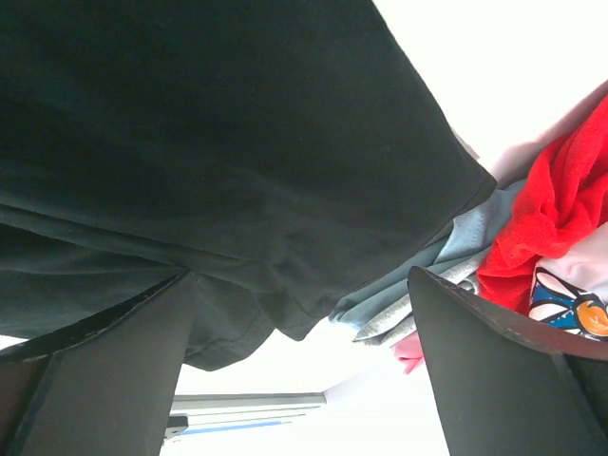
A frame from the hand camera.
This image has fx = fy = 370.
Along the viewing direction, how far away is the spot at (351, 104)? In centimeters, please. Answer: The depth is 11.4cm.
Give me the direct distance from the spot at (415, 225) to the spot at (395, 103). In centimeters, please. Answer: Just about 5.7cm.
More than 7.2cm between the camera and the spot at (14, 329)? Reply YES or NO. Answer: YES
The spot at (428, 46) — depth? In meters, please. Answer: It's about 0.121m away.
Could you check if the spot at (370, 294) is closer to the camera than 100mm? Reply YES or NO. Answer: NO
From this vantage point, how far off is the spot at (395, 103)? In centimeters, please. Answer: I'd say 11.8cm.
